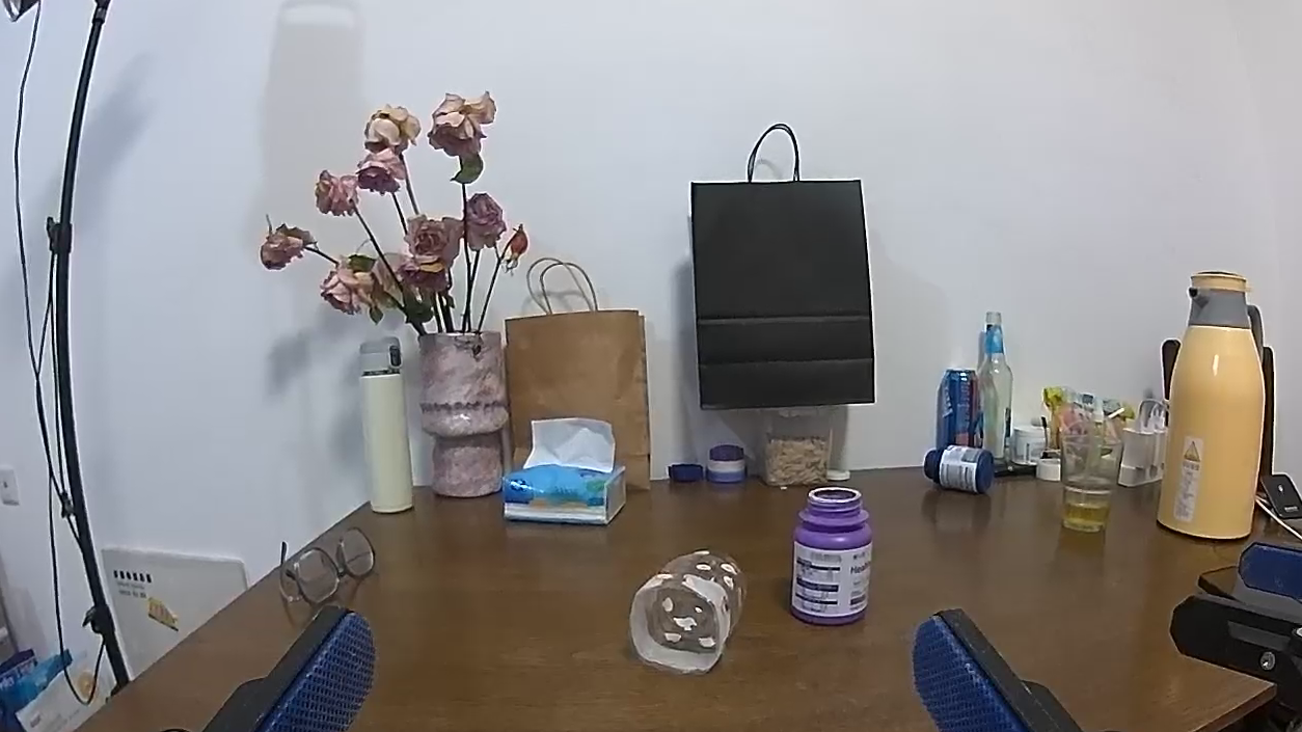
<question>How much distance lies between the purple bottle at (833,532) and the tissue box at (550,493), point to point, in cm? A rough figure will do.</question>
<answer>39 cm</answer>
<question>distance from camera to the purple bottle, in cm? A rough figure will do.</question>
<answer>46 cm</answer>
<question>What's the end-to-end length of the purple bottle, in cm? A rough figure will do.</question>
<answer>11 cm</answer>
